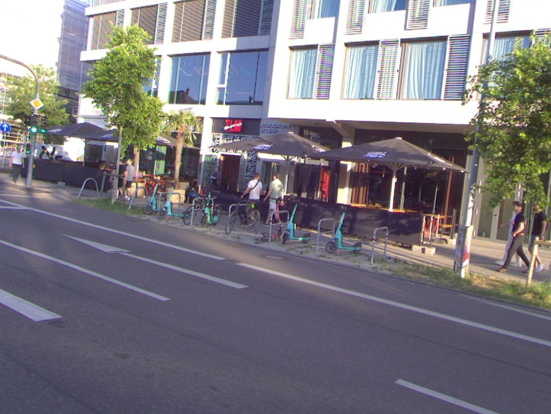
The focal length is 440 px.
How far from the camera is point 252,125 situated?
79.7 ft

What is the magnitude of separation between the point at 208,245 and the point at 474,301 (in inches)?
244

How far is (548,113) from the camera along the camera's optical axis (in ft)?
27.0

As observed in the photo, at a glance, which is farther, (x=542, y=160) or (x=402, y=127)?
(x=402, y=127)

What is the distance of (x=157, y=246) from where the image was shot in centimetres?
987

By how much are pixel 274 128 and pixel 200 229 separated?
421 inches

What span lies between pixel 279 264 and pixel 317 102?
453 inches

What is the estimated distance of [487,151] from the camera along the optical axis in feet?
29.6

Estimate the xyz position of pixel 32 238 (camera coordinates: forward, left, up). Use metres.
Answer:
(8.68, 4.55, -0.57)

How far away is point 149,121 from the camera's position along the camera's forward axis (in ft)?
58.9

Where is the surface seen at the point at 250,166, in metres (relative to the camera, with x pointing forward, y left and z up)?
(24.38, 1.36, 2.18)

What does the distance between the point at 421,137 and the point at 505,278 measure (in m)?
9.83

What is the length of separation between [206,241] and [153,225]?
2648mm

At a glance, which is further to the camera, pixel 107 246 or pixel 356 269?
pixel 356 269

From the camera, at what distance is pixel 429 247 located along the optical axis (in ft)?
46.3

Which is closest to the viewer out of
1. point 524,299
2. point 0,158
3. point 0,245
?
point 0,245

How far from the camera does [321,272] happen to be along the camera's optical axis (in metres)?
9.09

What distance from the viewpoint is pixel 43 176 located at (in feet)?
81.9

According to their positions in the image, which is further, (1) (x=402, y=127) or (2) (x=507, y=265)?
(1) (x=402, y=127)

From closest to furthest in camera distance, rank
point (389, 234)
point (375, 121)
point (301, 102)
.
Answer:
point (389, 234)
point (375, 121)
point (301, 102)

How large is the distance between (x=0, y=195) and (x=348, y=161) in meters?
13.3

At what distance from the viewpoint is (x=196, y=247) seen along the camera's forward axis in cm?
1041

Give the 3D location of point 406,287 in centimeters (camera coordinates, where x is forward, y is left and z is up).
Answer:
(867, -263, -154)
